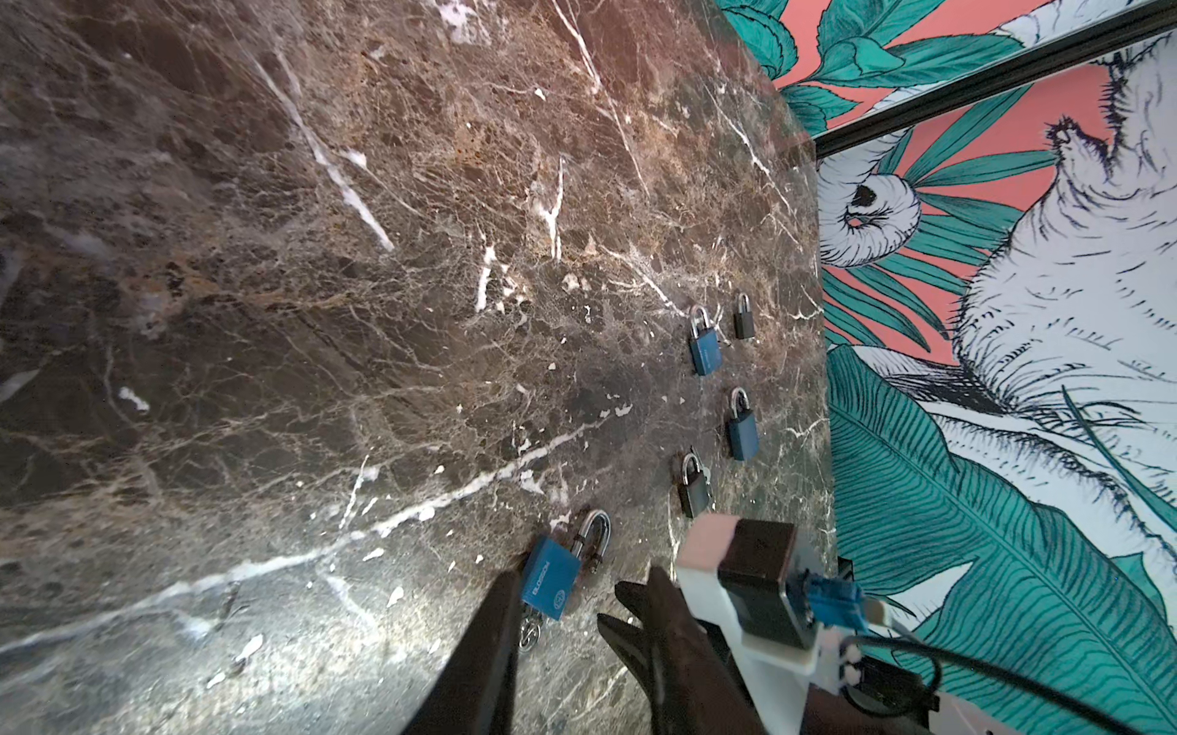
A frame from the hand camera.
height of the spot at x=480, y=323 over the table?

0.000 m

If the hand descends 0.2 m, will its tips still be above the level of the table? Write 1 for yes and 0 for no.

0

